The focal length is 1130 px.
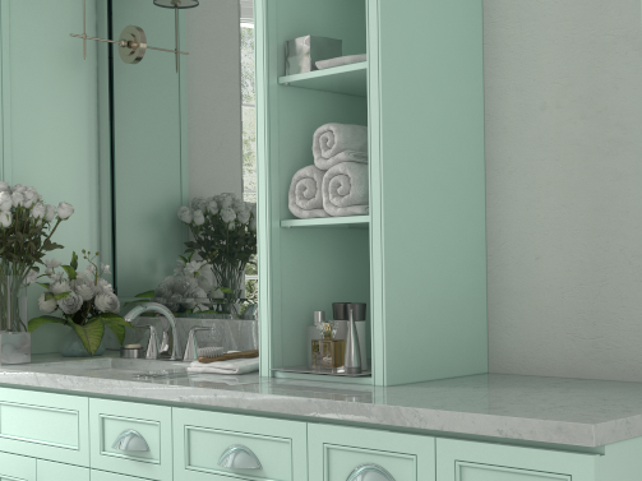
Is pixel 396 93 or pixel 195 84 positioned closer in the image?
pixel 396 93

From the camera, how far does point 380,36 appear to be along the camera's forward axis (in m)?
2.96

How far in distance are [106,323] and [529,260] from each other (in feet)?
6.16

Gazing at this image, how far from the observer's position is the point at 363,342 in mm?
3198

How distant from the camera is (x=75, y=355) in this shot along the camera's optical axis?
4.23 metres

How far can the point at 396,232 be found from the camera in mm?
2983

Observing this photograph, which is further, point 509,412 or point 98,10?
point 98,10

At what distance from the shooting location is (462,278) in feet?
10.4

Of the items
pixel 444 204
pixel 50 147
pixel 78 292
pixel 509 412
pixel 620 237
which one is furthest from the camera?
pixel 50 147

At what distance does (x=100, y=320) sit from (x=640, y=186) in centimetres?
210

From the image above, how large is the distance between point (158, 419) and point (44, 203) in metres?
1.57

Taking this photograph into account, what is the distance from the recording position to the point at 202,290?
165 inches

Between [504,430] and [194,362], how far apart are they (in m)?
1.42

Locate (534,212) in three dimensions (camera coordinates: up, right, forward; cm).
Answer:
(8, 60, 314)

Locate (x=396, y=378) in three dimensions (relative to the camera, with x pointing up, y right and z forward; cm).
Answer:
(-36, 20, 297)

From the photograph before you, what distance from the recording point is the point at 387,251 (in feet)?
9.70

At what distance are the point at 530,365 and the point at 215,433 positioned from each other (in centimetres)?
89

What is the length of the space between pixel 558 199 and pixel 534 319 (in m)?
0.34

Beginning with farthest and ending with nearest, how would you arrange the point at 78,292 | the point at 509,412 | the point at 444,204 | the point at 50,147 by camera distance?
1. the point at 50,147
2. the point at 78,292
3. the point at 444,204
4. the point at 509,412

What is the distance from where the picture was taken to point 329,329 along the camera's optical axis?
7.61 m

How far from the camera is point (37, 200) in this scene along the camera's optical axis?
4.15 metres

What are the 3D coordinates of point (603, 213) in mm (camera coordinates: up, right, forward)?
(72, 752, 2976)

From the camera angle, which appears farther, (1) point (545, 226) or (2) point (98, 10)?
(2) point (98, 10)
